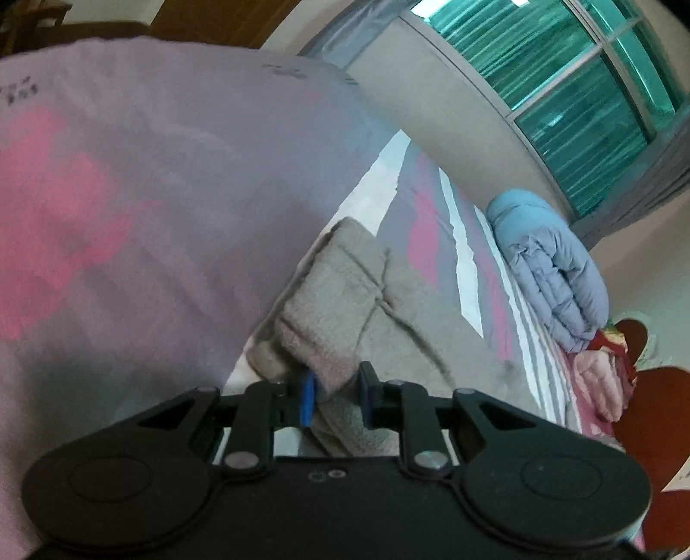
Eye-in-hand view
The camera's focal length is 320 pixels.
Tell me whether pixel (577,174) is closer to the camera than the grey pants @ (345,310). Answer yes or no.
No
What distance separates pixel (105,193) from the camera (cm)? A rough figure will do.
In camera coordinates, pixel (105,193) has a depth of 13 centimetres.
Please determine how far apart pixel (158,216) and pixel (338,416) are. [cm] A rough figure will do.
distance from pixel (158,216) to pixel (338,416) is roughly 14 centimetres
